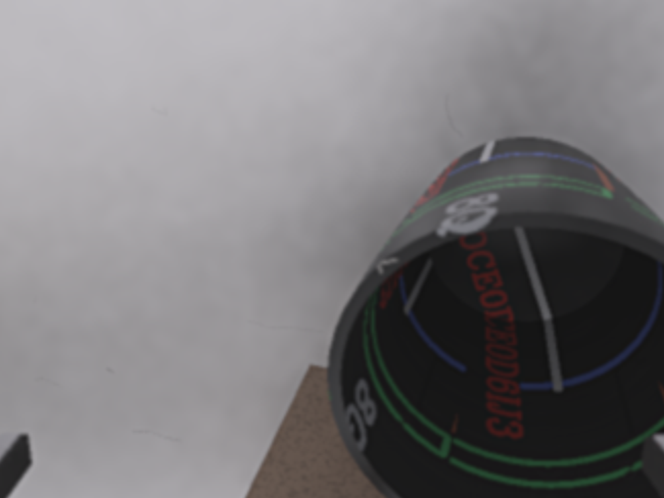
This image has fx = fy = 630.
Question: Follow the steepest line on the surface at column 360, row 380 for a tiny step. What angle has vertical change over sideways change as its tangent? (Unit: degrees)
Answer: 86 degrees

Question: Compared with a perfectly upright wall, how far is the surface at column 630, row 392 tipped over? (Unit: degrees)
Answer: 6 degrees

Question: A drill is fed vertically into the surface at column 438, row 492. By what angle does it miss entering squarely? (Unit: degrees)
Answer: 87 degrees

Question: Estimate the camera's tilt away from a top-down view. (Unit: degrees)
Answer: 29 degrees

